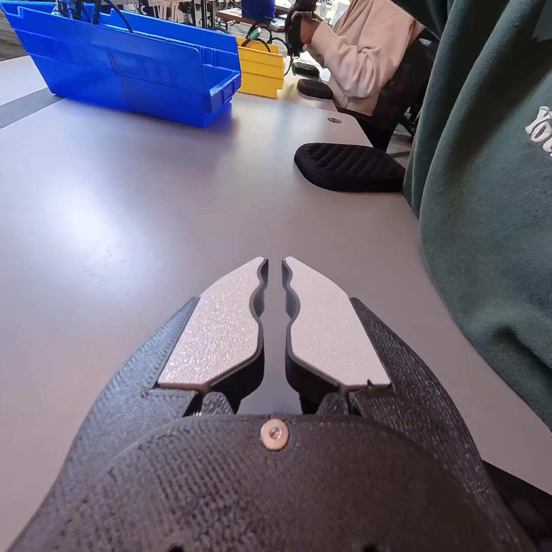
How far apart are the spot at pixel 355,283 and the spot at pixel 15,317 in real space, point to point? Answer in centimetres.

The distance is about 26 cm.

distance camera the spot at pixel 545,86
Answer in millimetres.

About 175 mm from the camera.

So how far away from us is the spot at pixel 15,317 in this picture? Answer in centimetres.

Around 16 cm.

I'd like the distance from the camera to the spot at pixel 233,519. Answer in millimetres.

About 39 mm from the camera.

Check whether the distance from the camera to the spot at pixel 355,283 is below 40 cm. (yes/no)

Yes

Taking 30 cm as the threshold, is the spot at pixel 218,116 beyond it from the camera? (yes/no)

Yes

